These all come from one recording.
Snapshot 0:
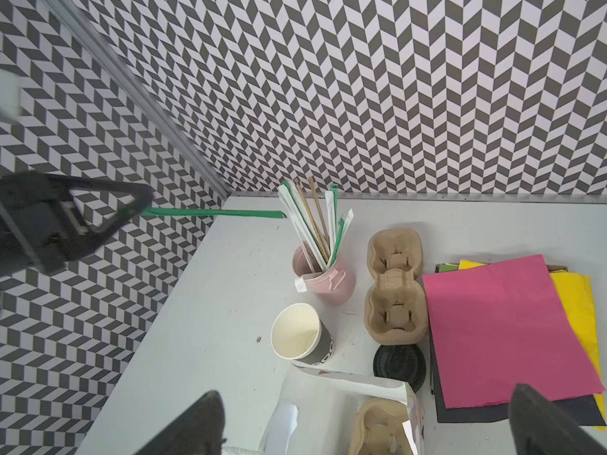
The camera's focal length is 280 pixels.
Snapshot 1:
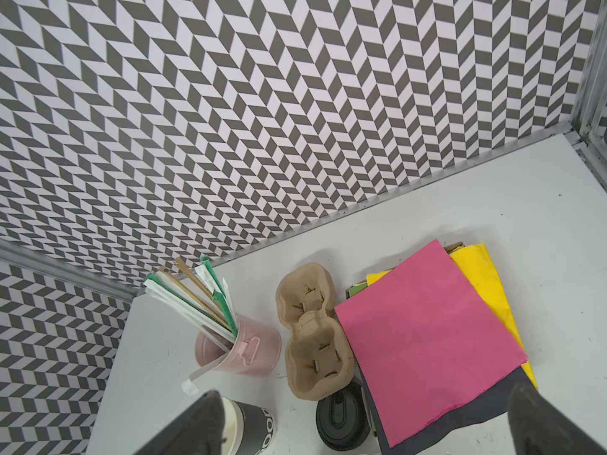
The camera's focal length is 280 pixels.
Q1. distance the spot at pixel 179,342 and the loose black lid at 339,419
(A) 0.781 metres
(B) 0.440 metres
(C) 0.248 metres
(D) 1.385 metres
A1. (B)

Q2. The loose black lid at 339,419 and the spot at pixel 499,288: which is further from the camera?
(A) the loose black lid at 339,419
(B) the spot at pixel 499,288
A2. (A)

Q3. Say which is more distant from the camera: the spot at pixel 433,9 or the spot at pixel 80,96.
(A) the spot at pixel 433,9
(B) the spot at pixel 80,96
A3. (B)

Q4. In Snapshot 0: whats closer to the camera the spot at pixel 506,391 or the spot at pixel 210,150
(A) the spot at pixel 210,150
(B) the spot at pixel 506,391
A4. (B)

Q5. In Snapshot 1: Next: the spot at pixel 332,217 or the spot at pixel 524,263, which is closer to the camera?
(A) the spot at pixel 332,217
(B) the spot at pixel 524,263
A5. (B)

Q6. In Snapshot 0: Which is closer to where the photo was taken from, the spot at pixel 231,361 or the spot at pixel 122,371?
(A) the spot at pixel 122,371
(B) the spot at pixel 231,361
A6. (B)

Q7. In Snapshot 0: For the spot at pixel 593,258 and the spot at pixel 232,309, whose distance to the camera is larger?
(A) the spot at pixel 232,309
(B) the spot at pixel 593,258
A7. (A)

